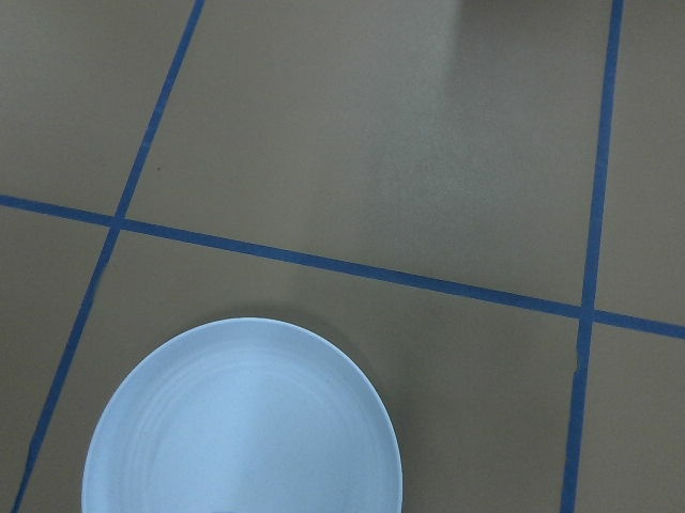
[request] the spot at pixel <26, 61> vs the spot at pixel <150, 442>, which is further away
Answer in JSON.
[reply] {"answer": "spot at pixel <26, 61>"}
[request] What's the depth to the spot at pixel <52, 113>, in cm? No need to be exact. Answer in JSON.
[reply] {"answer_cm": 48}
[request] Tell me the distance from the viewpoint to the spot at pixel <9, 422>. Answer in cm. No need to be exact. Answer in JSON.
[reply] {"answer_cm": 40}
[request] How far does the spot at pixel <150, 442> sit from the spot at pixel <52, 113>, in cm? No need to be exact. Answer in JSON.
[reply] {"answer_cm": 33}
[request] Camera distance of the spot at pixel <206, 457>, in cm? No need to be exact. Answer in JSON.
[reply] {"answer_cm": 38}
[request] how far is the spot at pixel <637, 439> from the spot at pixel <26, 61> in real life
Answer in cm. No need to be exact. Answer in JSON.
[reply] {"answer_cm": 64}
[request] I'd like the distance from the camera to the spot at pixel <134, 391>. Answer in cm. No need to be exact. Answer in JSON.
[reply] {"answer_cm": 38}
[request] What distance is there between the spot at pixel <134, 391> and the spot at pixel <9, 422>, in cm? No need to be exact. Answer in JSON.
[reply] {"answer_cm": 12}
